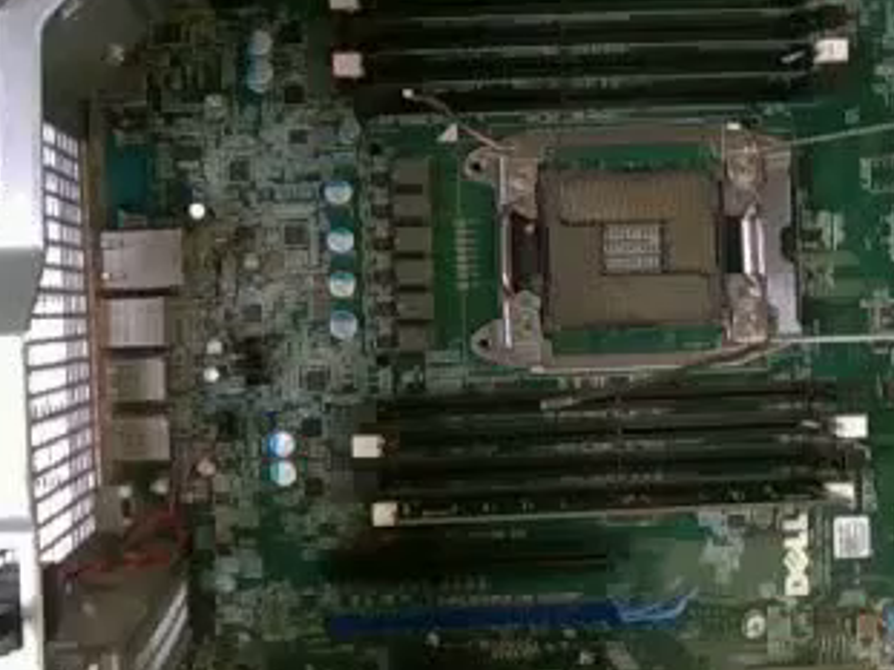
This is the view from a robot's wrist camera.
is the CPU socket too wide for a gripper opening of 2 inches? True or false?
True.
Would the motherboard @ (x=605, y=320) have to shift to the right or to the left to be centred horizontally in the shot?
Left.
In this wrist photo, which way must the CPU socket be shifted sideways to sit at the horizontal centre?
Left.
